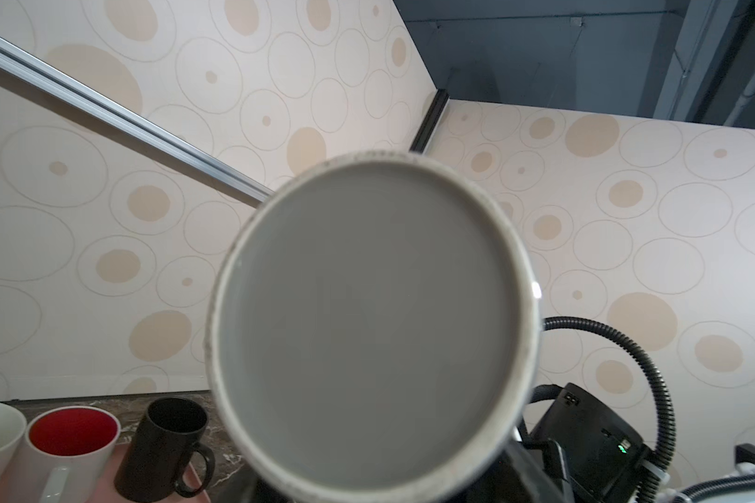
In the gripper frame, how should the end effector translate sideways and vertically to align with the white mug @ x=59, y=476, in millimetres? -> 342 millimetres to the left and 244 millimetres down.
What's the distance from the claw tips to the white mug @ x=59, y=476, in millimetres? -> 441 millimetres.
